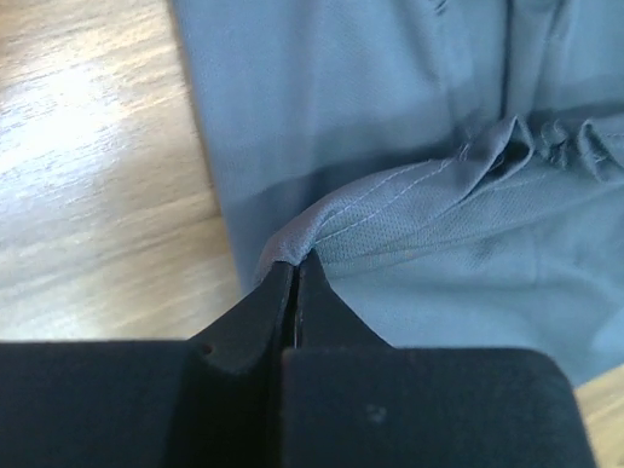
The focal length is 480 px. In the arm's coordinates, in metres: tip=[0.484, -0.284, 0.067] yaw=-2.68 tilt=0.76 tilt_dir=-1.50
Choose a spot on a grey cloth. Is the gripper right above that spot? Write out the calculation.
Grey cloth: pixel (429, 91)
Spot straight below the gripper: (269, 231)
Gap right in the image ≈ 0.068 m
Gap up in the image ≈ 0.054 m
Image right, in the arm's axes = (cos(yaw), sin(yaw)) = (cos(-2.68), sin(-2.68)) = (-0.895, -0.445)
Image up, in the arm's axes = (-sin(yaw), cos(yaw)) = (0.445, -0.895)
Move = gap right × image right + gap up × image up = 0.068 × (-0.895, -0.445) + 0.054 × (0.445, -0.895) = (-0.037, -0.079) m
New position = tip + move = (0.484, -0.284) + (-0.037, -0.079) = (0.447, -0.363) m
Distance to move = √((-0.037)² + (-0.079)²) = 0.087 m
Lined up (within 0.02 m)? 0.087 ≥ 0.02, so no
